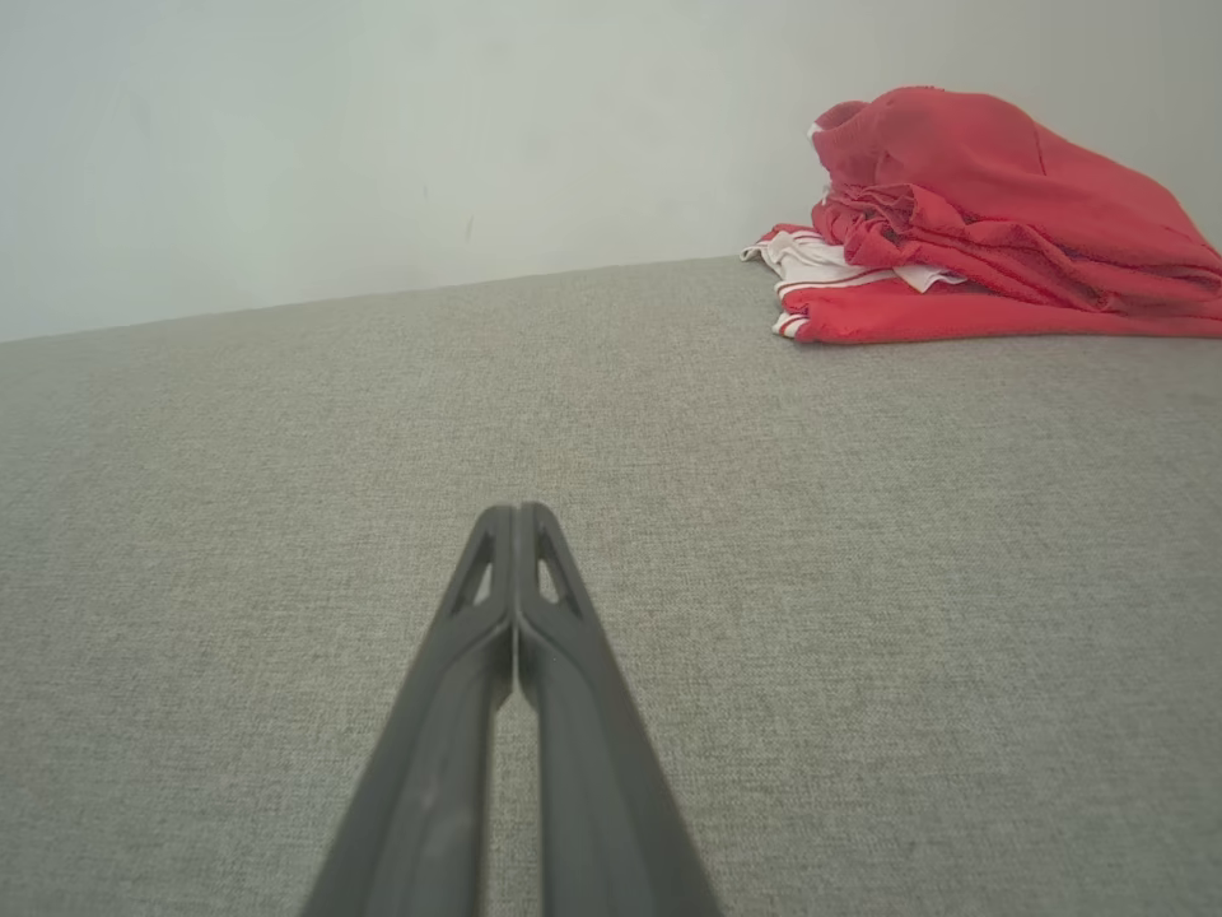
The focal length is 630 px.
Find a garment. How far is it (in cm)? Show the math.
Location: (1008, 229)
Edge pixels: (1015, 106), (1018, 335)
Size in pixels = sqrt((1018 - 1015)^2 + (335 - 106)^2) = 229 px
Actual size: about 10.8 cm
Distance = focal length * actual size / size in pixels = 630 * 10.8 / 229 = 29.7 cm
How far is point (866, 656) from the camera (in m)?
0.168
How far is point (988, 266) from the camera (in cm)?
29.2
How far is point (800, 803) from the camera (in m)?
0.144
